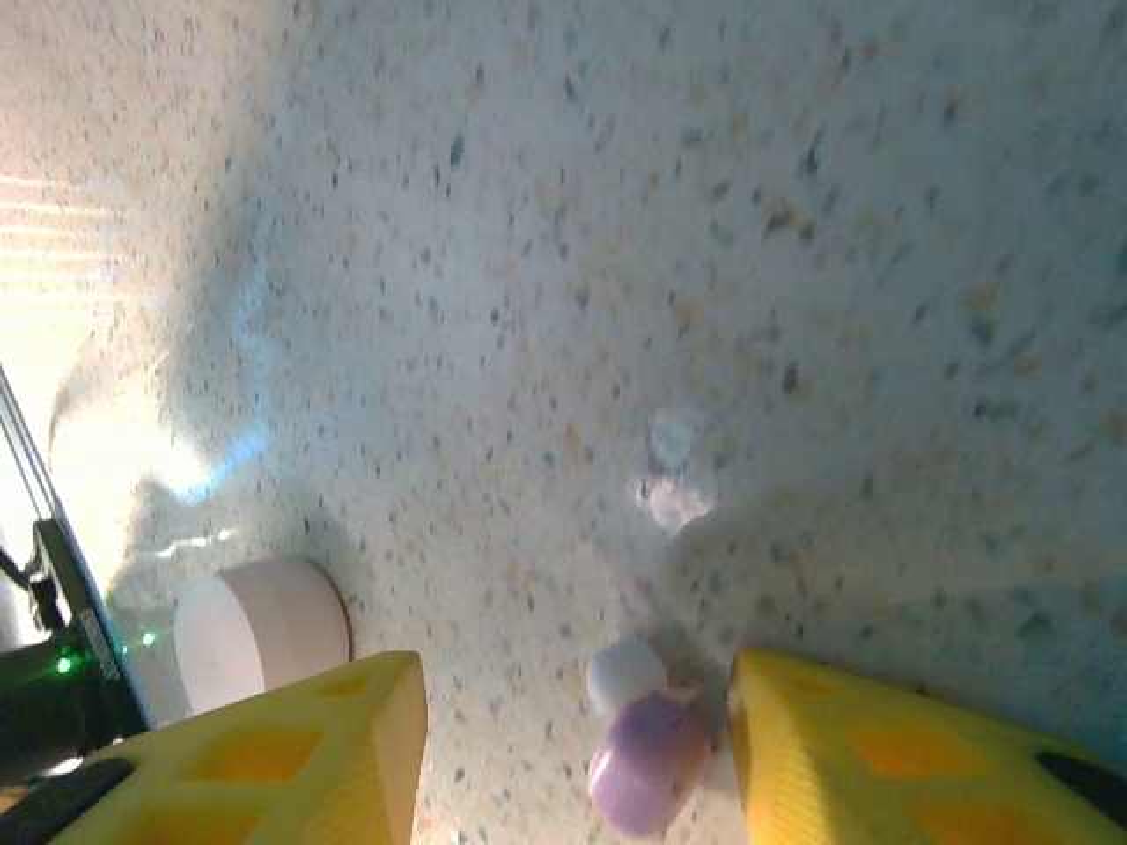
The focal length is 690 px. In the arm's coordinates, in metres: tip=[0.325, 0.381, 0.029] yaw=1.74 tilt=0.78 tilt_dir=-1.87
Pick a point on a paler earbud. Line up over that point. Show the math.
Paler earbud: at (627, 676)
Spot straight below the gripper: (619, 660)
Gap right in the picture ≈ 0.001 m
Gap up in the picture ≈ -0.001 m
Picture right, in the arm's axes = (cos(yaw), sin(yaw)) = (cos(1.74), sin(1.74)) = (-0.168, 0.986)
Picture up, in the arm's axes = (-sin(yaw), cos(yaw)) = (-0.986, -0.168)
Move = gap right × picture right + gap up × picture up = 0.001 × (-0.168, 0.986) + (-0.001) × (-0.986, -0.168) = (0.001, 0.001) m
Goal = tip + move = (0.325, 0.381) + (0.001, 0.001) = (0.326, 0.382) m
Length of the move = √(0.001² + 0.001²) = 0.001 m
Lined up before the move (within 0.02 m)? 0.001 < 0.02, so yes
